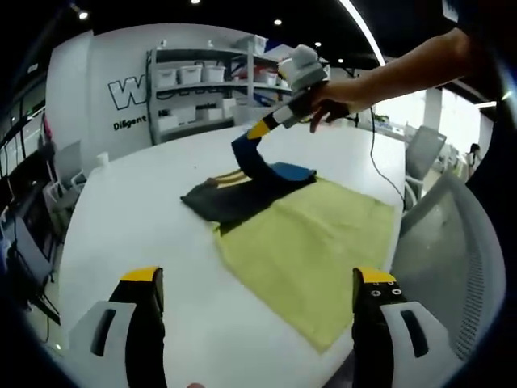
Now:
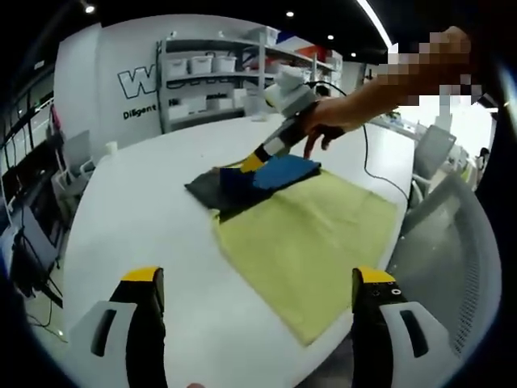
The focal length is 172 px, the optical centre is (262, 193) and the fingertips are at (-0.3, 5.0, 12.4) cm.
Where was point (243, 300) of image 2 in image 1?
[247, 308]
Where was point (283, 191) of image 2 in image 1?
[281, 199]
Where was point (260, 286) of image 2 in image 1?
[265, 295]
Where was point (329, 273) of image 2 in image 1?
[334, 279]
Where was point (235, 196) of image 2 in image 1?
[233, 206]
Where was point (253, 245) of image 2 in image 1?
[256, 256]
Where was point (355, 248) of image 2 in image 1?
[357, 253]
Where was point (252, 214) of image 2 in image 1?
[252, 225]
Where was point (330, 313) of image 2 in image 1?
[338, 320]
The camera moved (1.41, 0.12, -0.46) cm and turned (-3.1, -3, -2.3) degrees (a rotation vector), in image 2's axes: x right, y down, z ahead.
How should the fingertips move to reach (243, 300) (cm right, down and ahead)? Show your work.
Same point in image 1: (247, 308)
Lens distortion: too large to triangulate
Estimated depth ≈ 17.8 cm
Right of the camera ≈ -2.2 cm
Down from the camera ≈ 12.9 cm
Offset = (right, down, depth) - fingertips = (-2.2, 12.9, 17.8) - (-0.3, 5.0, 12.4) = (-1.9, 7.9, 5.4) cm
Is that point where the fingertips would close? no
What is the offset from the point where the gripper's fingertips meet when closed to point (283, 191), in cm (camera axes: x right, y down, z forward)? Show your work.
Same point in image 1: (281, 199)
Lens distortion: small
Corrected for the turn = (281, 199) rotated by (3.1, 3, 2.3) degrees = (290, 191)
Parallax in x = 290 - 283 = 7 px, too small to triangulate
Estimated depth ≈ 37.2 cm
Right of the camera = (x - centre x) * depth / focal length = (283 - 262) * 37.2 / 172 = 4.5 cm
Down from the camera = (y - centre y) * depth / focal length = (191 - 193) * 37.2 / 172 = -0.4 cm
Offset = (right, down, depth) - fingertips = (4.5, -0.4, 37.2) - (-0.3, 5.0, 12.4) = (4.8, -5.4, 24.8) cm
Is that point where the fingertips would close? no
